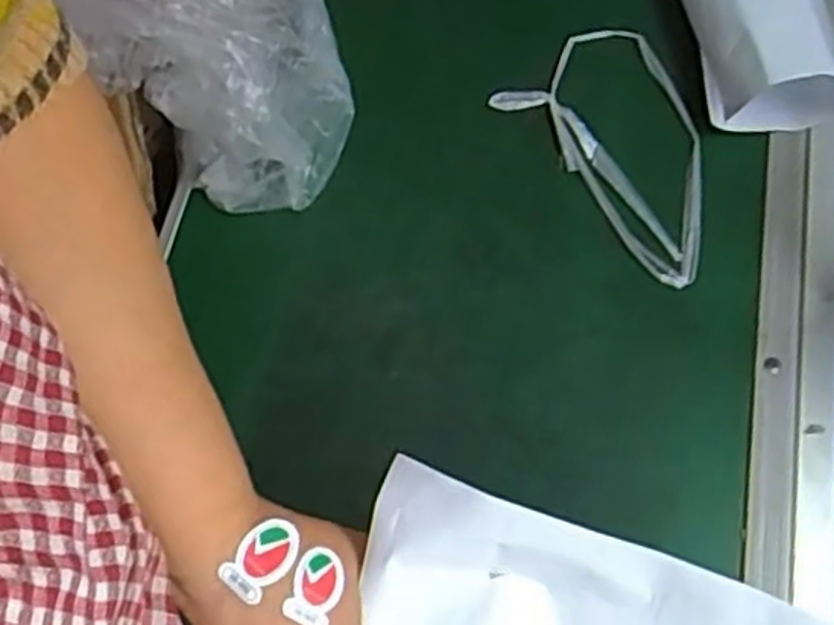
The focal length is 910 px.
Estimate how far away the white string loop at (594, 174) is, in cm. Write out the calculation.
Edges: (499, 91), (686, 287)
Real size ≈ 15.4 cm
Size in the image = √((686 − 499)² + (287 − 91)²) = 271 px
Depth = focal length × real size ÷ size in the image = 910 × 15.4 ÷ 271 = 51.7 cm
